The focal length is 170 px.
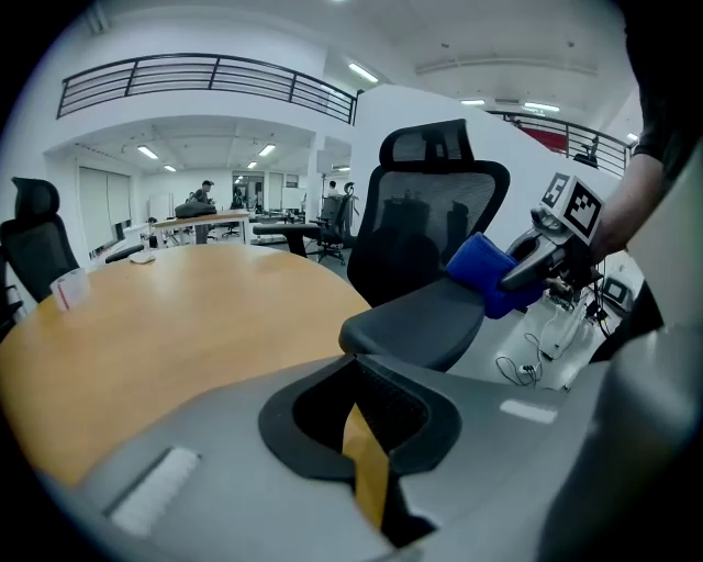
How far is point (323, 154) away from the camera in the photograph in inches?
95.35

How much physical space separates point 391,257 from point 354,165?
3817mm

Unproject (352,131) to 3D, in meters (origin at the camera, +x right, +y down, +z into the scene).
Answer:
(-0.045, -3.397, 3.147)

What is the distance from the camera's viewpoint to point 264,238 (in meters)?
3.21

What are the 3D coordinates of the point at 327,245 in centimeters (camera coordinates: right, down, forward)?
(-40.7, -47.9, 253.8)

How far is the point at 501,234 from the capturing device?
176.5 centimetres

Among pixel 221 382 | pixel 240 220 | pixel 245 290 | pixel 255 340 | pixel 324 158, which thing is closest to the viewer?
pixel 221 382

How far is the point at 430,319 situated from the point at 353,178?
163.01 inches

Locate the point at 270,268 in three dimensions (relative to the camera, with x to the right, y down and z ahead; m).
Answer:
(-0.205, -0.019, 0.384)

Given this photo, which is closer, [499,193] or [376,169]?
[499,193]

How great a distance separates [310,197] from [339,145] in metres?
1.61

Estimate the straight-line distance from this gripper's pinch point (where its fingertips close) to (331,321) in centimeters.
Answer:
13.7

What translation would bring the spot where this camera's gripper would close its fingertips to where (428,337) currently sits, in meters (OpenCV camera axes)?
(0.051, -0.005, 0.010)

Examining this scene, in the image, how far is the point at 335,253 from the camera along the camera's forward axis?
2.77 metres

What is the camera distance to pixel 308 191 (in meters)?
3.23

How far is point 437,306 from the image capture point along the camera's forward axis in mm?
162

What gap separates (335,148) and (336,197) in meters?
1.90

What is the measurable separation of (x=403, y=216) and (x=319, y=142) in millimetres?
3533

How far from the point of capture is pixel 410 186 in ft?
1.71

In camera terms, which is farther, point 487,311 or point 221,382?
point 487,311

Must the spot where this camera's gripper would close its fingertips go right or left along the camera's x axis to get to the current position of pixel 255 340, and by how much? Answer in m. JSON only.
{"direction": "left", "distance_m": 0.132}

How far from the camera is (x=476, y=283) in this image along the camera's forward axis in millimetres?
215

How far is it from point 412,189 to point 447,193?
13.1cm

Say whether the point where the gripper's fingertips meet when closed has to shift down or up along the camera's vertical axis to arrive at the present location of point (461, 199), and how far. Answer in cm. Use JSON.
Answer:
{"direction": "up", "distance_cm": 27.0}

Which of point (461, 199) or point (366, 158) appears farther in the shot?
point (366, 158)

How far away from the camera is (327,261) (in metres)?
2.60

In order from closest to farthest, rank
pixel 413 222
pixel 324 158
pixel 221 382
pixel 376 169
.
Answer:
pixel 221 382 < pixel 413 222 < pixel 376 169 < pixel 324 158
